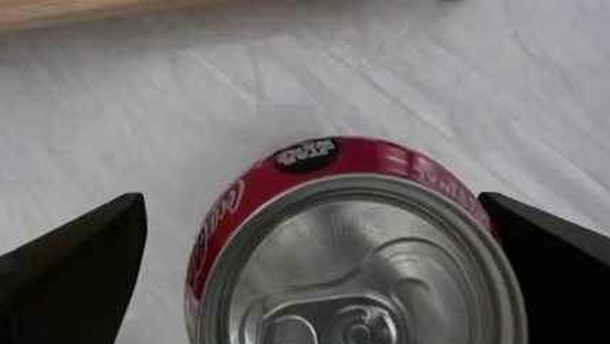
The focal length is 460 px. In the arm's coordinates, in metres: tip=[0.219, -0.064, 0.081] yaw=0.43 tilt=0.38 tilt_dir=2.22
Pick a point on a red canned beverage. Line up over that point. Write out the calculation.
Red canned beverage: pixel (352, 293)
Where the gripper would land: (315, 218)
Offset right in the image: about 0.006 m
Offset up in the image: about -0.007 m
Image right, in the arm's axes = (cos(yaw), sin(yaw)) = (cos(0.43), sin(0.43)) = (0.909, 0.417)
Image up, in the arm's axes = (-sin(yaw), cos(yaw)) = (-0.417, 0.909)
Move = offset right * image right + offset up * image up = 0.006 * (0.909, 0.417) + (-0.007) * (-0.417, 0.909) = (0.008, -0.004) m
Target = tip + move = (0.219, -0.064) + (0.008, -0.004) = (0.227, -0.068) m
Length of the move = sqrt(0.008^2 + (-0.004)^2) = 0.009 m
Lined up before the move (within 0.02 m)? 0.009 < 0.02, so yes
